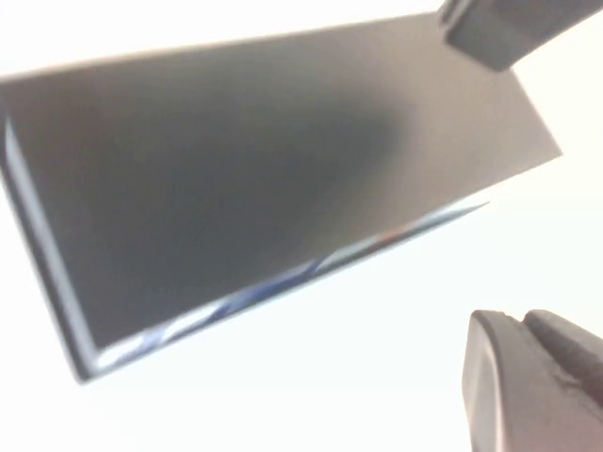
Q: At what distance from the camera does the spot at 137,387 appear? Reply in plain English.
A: The estimated depth of the spot at 137,387 from the camera is 181 millimeters.
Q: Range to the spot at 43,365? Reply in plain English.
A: The range from the camera to the spot at 43,365 is 176 millimeters.
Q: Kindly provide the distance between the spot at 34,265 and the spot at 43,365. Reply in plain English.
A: The estimated distance from the spot at 43,365 to the spot at 34,265 is 33 millimeters.
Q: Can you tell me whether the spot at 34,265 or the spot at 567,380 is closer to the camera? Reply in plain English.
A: Between the spot at 34,265 and the spot at 567,380, the one that comes first in depth is the spot at 567,380.
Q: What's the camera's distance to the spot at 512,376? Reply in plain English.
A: The scene depth at the spot at 512,376 is 78 millimeters.
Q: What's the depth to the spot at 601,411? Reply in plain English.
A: The z-distance from the camera to the spot at 601,411 is 67 millimeters.
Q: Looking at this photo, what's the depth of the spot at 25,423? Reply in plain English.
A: The distance from the camera to the spot at 25,423 is 168 millimeters.
